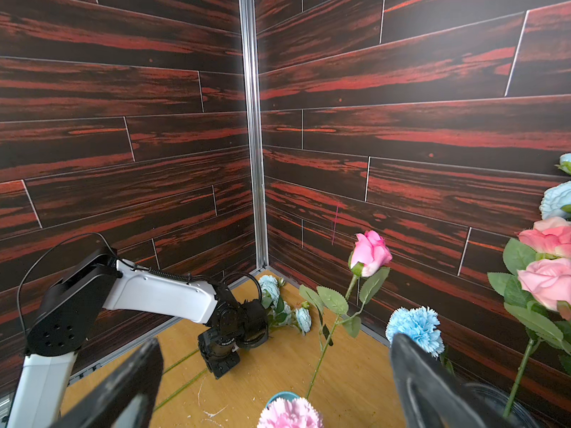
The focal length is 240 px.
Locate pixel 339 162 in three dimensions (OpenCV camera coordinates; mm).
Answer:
(150, -135, 683)

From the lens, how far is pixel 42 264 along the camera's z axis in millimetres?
560

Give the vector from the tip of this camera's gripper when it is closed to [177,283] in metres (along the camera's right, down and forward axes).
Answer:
(-0.183, 0.062, 0.311)

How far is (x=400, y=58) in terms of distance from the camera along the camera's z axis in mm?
507

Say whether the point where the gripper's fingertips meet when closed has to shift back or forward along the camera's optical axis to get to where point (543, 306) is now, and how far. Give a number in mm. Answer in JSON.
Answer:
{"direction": "forward", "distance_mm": 226}

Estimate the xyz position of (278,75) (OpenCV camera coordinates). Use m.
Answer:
(-0.023, -0.411, 0.757)

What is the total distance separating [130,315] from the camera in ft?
2.413

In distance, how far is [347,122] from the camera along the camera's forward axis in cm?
63.3

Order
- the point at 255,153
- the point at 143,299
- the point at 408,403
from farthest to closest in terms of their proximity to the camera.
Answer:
the point at 255,153, the point at 143,299, the point at 408,403

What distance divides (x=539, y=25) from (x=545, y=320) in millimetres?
391

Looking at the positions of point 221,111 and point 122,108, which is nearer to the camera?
point 122,108

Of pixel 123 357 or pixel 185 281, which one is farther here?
pixel 123 357

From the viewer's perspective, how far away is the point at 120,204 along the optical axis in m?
0.652

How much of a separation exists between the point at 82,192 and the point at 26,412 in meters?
0.434

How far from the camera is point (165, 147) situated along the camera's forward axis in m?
0.705

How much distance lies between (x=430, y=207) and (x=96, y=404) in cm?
61.4

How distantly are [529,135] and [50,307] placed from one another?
2.519 ft

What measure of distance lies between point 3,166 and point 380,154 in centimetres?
84.4

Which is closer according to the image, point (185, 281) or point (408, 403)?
point (408, 403)

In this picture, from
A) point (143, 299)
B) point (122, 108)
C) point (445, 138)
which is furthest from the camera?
point (122, 108)

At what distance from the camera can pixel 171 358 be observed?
0.671 m

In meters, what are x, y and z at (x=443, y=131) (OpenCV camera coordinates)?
(0.310, -0.153, 0.492)

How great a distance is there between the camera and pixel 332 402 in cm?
56.9

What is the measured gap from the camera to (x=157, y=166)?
0.701 m

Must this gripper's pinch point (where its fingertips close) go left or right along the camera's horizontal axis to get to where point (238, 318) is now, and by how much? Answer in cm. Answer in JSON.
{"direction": "left", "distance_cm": 9.2}

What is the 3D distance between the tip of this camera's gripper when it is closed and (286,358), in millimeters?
657

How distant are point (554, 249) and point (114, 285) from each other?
24.95 inches
